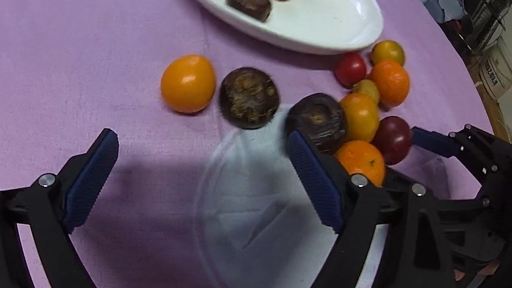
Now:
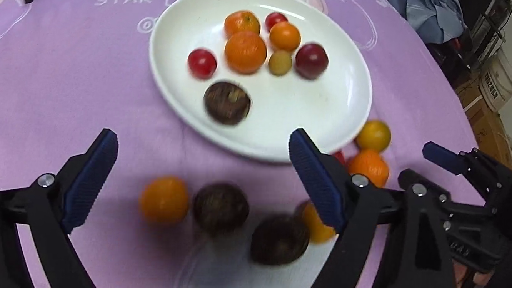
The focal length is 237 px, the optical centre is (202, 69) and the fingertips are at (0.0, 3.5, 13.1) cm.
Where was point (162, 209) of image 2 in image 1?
[184, 87]
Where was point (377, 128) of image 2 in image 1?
[391, 47]
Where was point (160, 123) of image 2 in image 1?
[180, 23]
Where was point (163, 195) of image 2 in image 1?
[186, 70]
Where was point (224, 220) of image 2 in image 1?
[254, 105]
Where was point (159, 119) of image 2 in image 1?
[179, 19]
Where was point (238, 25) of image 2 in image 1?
out of view
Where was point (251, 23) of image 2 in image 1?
out of view
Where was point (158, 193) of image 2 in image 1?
[180, 68]
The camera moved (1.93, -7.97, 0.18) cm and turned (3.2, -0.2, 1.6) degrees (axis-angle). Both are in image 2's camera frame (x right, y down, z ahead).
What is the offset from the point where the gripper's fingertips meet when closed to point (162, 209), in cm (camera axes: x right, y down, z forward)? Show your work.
Same point in image 1: (184, 87)
Lens distortion: too large to triangulate
Depth: about 14.0 cm
Right of the camera: about -2.8 cm
Down from the camera: about 9.6 cm
Offset = (right, down, depth) - fingertips = (-2.8, 9.6, 14.0) - (0.0, 3.5, 13.1) = (-2.8, 6.1, 0.9) cm
Between the fingers? no
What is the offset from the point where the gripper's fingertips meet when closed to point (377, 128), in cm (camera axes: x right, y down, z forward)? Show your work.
Same point in image 1: (391, 47)
Lens distortion: too large to triangulate
Depth: about 18.7 cm
Right of the camera: about 17.7 cm
Down from the camera: about 6.0 cm
Offset = (right, down, depth) - fingertips = (17.7, 6.0, 18.7) - (0.0, 3.5, 13.1) = (17.7, 2.5, 5.6) cm
Between the fingers? no
